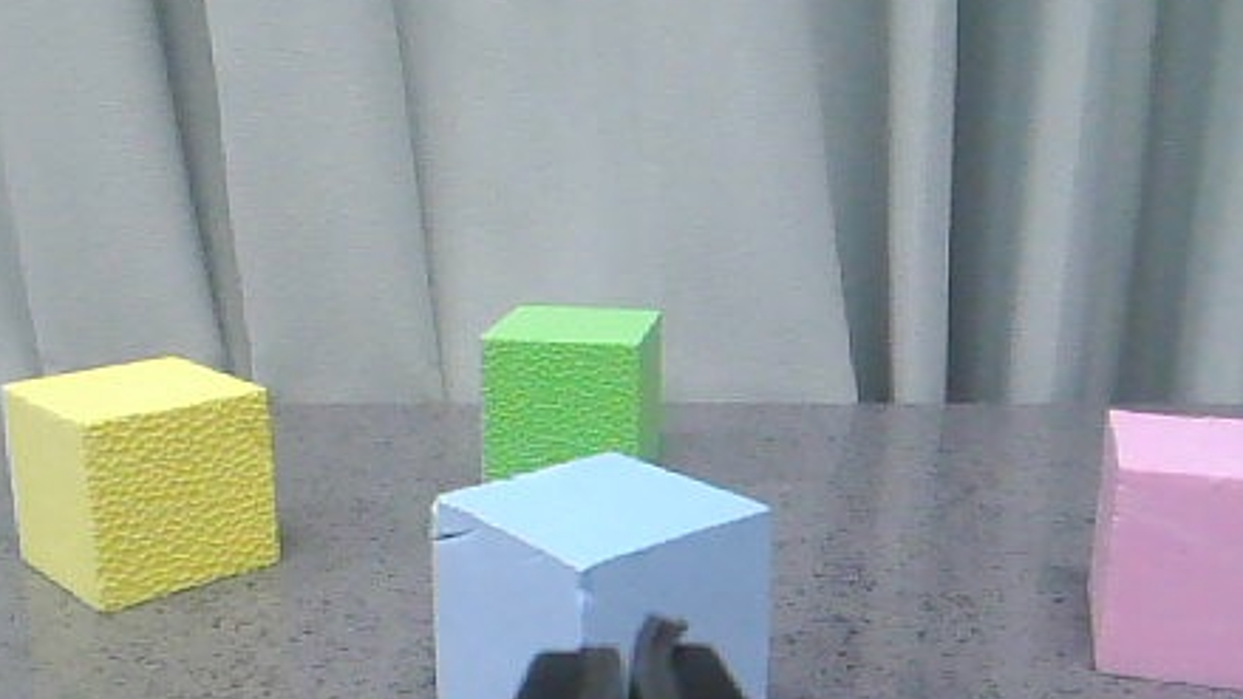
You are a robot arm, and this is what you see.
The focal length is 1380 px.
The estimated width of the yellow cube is eight centimetres.
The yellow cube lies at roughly forty-two centimetres from the camera.
